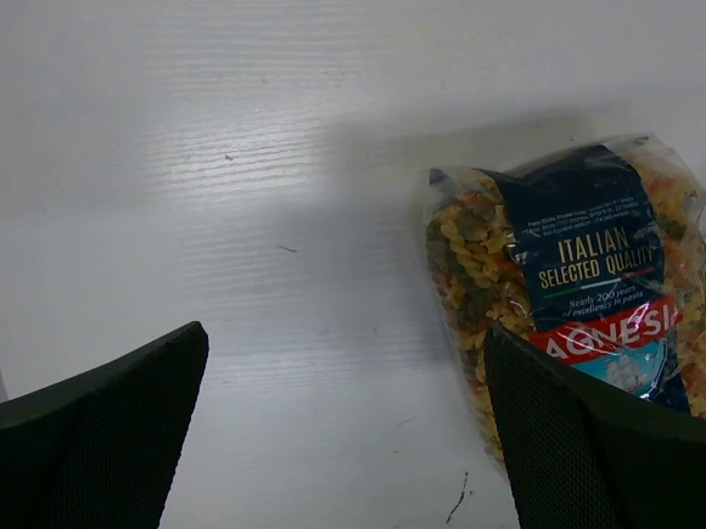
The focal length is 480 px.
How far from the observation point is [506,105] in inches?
9.92

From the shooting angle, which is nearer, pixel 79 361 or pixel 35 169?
pixel 35 169

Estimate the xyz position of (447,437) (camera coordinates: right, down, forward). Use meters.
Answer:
(0.059, 0.108, 0.294)

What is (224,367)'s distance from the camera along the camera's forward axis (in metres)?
0.280

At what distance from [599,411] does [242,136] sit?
0.721 ft

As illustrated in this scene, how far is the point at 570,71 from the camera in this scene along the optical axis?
24.9 cm

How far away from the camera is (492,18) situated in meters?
0.243

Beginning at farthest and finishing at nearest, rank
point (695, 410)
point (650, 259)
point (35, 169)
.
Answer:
point (35, 169)
point (695, 410)
point (650, 259)

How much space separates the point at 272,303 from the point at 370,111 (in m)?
0.118

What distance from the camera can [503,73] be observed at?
24.9cm

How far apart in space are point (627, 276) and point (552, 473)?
140 millimetres

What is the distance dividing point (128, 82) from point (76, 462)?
0.712ft

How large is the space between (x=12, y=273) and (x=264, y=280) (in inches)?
5.46

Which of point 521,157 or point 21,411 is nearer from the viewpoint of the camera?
point 21,411

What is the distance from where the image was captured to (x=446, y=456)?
29.7 centimetres

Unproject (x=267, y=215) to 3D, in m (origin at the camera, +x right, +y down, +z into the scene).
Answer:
(-0.046, -0.026, 0.261)

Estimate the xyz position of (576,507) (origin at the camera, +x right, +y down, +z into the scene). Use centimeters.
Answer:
(3.9, 4.2, 8.1)

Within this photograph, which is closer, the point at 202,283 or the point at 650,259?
the point at 650,259

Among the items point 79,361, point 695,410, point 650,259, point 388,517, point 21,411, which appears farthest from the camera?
point 388,517

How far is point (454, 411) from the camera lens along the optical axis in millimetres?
290

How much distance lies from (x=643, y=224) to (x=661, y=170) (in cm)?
2.9

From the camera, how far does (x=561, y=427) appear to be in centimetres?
8.7

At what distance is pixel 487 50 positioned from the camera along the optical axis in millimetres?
246
